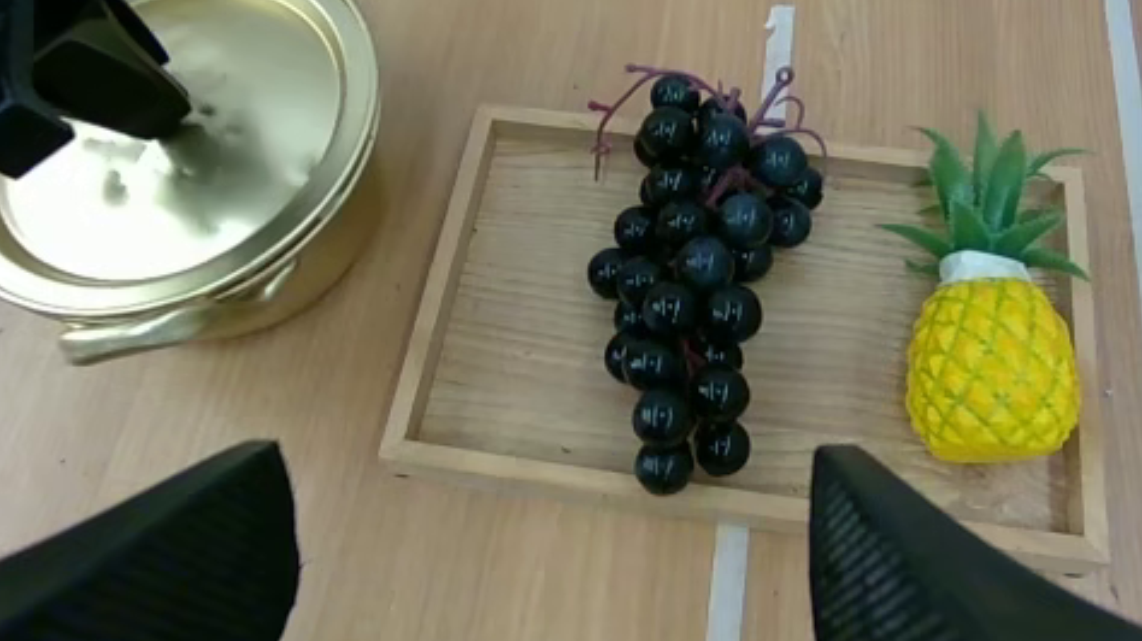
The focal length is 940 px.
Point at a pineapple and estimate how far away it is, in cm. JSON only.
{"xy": [991, 355], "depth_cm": 30.9}
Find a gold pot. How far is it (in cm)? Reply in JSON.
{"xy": [203, 234], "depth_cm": 33.4}
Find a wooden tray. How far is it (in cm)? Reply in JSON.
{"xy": [509, 403], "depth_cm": 36.6}
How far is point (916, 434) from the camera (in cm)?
35.5
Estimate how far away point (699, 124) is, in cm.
36.3
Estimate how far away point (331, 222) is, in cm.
35.2
